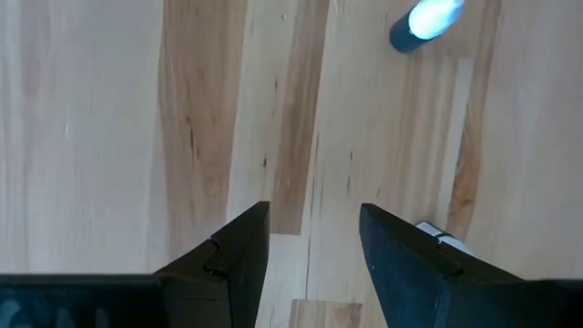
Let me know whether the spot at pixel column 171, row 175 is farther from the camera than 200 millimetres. No.
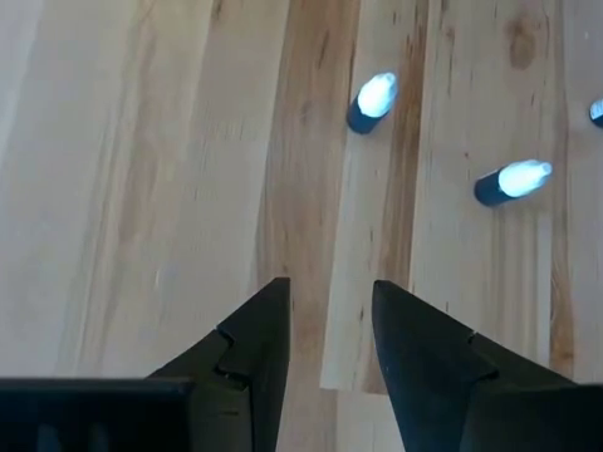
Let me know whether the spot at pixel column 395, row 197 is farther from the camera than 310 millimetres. No.
